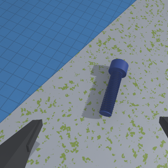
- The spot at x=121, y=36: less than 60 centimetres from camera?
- yep
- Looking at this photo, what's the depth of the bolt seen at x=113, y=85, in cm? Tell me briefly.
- Around 22.2 centimetres.
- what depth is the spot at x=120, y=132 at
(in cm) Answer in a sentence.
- I'd estimate 21.5 centimetres.
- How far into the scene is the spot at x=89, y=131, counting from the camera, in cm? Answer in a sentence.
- The camera is 21.5 centimetres from the spot at x=89, y=131.
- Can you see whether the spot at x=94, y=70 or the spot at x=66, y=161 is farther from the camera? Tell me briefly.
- The spot at x=94, y=70, by depth.
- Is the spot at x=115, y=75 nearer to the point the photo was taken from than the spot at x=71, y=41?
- yep
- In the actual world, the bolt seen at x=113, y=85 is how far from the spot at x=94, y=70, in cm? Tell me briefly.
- Roughly 4.3 centimetres in a straight line.
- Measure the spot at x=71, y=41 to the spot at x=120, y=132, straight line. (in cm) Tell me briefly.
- 15.2 centimetres or so.
